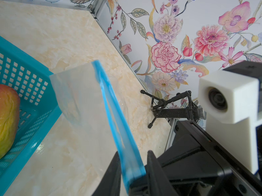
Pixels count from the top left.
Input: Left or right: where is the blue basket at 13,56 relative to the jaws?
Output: Left.
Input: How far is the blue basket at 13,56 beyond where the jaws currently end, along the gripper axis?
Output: 13.0 cm.
